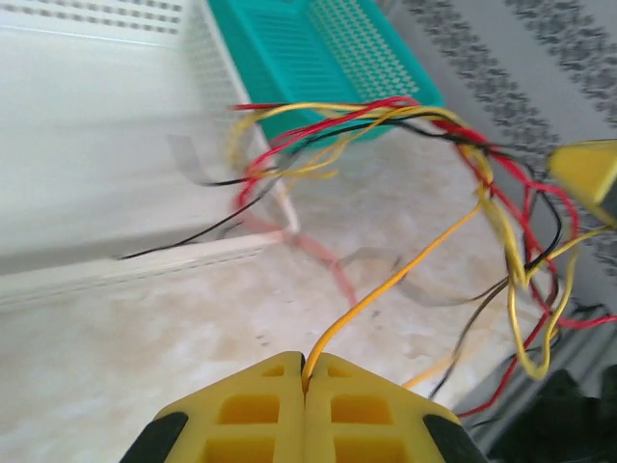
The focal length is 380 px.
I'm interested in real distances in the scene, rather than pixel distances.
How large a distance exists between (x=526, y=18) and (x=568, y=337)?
0.525m

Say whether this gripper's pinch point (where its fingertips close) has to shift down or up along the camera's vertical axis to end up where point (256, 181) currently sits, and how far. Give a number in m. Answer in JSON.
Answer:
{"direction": "up", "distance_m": 0.087}

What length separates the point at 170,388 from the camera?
30.6 centimetres

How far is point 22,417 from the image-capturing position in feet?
0.847

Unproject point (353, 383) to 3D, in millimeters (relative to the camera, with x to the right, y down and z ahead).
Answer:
(10, 30, 75)

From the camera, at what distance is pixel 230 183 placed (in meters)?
0.419

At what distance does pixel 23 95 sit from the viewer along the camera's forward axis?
36.4 centimetres

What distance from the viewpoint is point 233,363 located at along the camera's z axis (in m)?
0.336

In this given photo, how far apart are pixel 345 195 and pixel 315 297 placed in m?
0.157

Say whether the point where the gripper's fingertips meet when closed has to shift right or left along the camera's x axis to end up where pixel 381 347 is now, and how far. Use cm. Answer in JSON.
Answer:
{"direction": "right", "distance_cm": 8.5}

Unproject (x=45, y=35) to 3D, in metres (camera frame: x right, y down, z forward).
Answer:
(-0.277, -0.216, 0.406)

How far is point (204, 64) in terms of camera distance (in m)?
0.440

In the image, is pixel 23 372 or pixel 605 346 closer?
pixel 23 372

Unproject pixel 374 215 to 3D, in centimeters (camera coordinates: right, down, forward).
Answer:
(9.6, -2.5, 50.5)

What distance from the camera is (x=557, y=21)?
0.603m

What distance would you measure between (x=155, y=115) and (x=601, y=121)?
0.658 m

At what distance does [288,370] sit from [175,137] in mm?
390

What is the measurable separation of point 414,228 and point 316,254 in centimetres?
17.1

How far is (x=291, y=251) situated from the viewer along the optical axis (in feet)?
1.379

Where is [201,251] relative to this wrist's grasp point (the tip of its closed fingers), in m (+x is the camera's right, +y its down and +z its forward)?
(-0.076, -0.022, 0.192)

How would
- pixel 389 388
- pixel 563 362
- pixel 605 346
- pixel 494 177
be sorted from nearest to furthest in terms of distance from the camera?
pixel 389 388
pixel 563 362
pixel 605 346
pixel 494 177

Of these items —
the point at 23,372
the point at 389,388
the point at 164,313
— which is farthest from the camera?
the point at 164,313

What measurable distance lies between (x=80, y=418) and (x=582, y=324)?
0.693m

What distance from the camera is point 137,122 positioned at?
0.407m

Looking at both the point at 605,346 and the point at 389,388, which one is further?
the point at 605,346

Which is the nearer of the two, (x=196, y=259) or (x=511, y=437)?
(x=196, y=259)

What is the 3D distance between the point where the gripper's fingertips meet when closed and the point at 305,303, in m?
0.305
